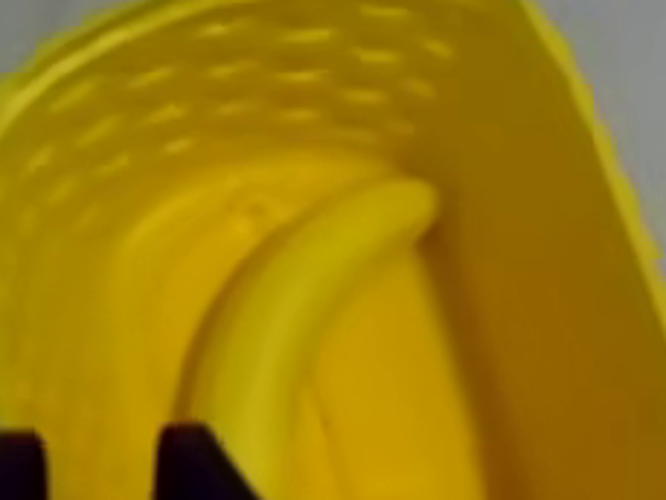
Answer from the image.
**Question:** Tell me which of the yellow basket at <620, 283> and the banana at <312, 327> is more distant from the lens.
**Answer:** the banana

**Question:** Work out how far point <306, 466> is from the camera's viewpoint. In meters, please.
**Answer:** around 0.418 m

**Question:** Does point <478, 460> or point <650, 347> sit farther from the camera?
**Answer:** point <478, 460>

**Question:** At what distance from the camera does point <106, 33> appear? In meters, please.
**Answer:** around 0.342 m

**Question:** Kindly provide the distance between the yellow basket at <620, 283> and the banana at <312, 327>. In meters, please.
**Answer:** around 0.134 m

